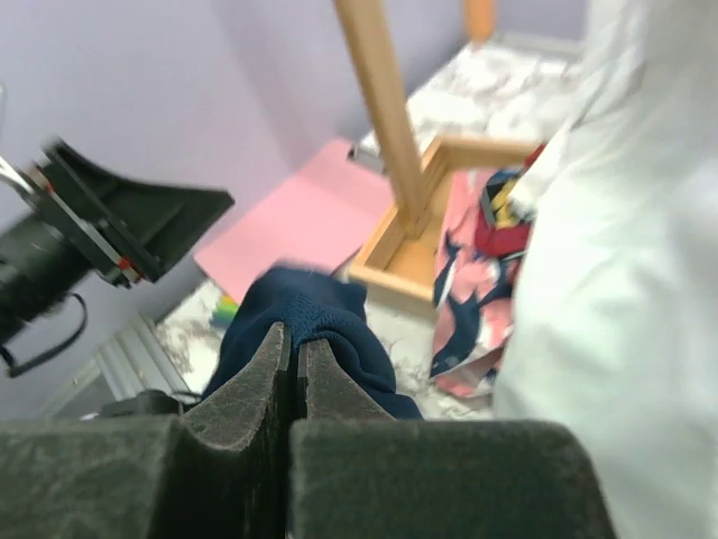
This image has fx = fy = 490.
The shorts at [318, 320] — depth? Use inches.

5.5 inches

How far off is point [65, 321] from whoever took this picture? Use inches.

25.3 inches

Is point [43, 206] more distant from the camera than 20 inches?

no

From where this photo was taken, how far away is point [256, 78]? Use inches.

26.4 inches

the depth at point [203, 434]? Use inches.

2.7 inches

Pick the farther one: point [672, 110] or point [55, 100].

point [55, 100]

